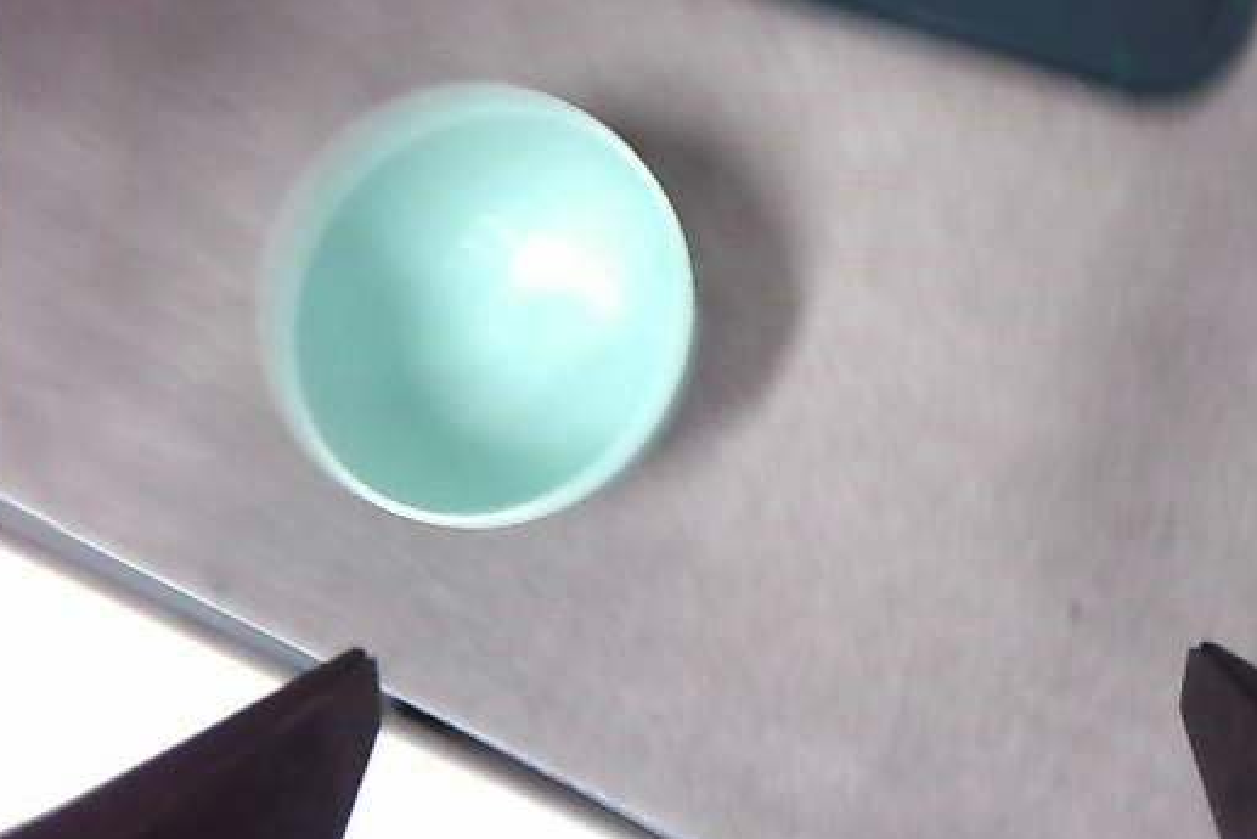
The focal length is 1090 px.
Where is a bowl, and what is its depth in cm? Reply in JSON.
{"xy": [482, 290], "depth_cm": 35.8}
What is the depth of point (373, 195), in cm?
32.4
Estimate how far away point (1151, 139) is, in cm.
33.2
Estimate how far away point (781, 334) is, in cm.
34.4
